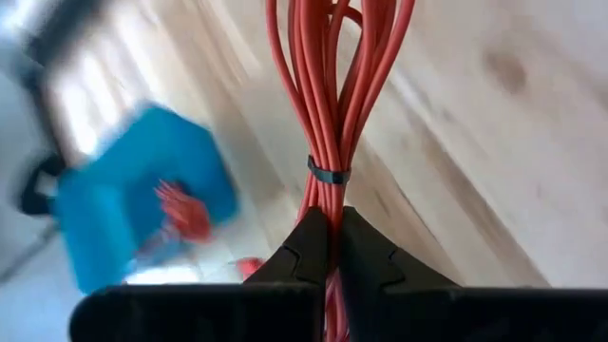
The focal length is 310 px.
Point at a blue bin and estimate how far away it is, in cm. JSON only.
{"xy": [108, 214], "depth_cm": 37.6}
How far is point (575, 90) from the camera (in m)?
0.20
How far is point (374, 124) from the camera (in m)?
0.26
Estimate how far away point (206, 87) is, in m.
0.34
